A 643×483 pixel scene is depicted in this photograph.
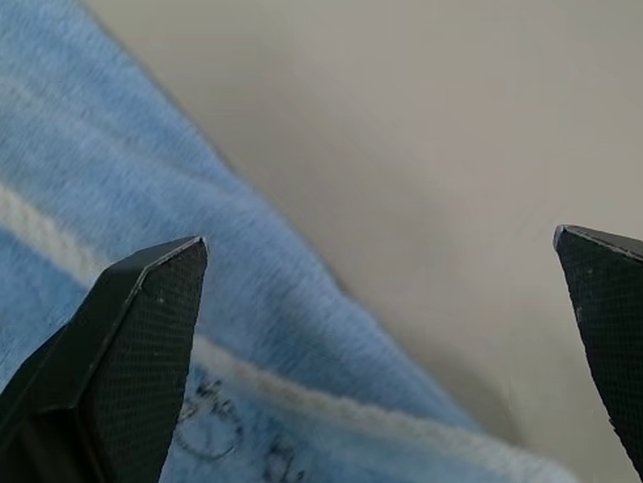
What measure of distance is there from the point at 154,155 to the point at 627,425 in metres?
0.123

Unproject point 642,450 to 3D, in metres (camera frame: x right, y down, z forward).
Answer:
(0.047, 0.031, 0.075)

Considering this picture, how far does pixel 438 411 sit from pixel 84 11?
160mm

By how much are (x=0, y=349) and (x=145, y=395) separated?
0.203 feet

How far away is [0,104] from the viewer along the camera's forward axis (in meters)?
0.139

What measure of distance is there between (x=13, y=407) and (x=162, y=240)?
0.242 feet

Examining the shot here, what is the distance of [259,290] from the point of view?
0.129 m

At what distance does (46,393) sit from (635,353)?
80 mm

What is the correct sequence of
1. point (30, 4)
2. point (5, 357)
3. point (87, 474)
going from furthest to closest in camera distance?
point (30, 4) → point (5, 357) → point (87, 474)

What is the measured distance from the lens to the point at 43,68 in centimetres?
15.0

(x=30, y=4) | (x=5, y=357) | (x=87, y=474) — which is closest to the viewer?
(x=87, y=474)

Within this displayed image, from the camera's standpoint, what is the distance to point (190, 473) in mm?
116

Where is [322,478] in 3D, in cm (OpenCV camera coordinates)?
(0.0, 5.3, 11.8)

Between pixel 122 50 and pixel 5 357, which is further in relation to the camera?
pixel 122 50

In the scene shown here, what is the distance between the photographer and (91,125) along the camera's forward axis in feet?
0.468

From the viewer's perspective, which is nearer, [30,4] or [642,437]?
[642,437]

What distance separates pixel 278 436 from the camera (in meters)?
0.120

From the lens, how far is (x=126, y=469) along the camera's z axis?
0.225 feet

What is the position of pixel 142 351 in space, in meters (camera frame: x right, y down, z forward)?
(-0.025, 0.015, 0.074)

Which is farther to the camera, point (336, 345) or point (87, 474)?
point (336, 345)

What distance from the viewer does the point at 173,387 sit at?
3.40 inches

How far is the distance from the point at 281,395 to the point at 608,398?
0.068 metres

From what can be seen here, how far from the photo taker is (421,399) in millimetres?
118
